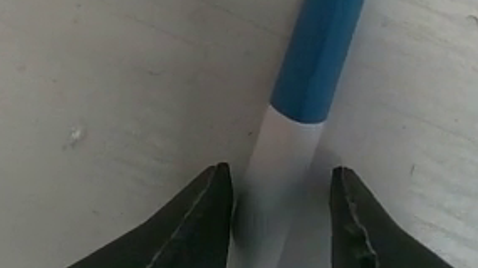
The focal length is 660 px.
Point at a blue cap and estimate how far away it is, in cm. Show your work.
Location: (331, 9)
Edge pixels: (291, 40), (345, 58)
Size in the image = √((345 − 291)² + (58 − 40)²) = 57 px
Real size ≈ 1.2 cm
Distance from the camera = focal length × real size / size in the image = 660 × 1.2 / 57 = 13.9 cm
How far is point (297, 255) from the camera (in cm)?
15.5
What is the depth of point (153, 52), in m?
0.144
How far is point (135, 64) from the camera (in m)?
0.144
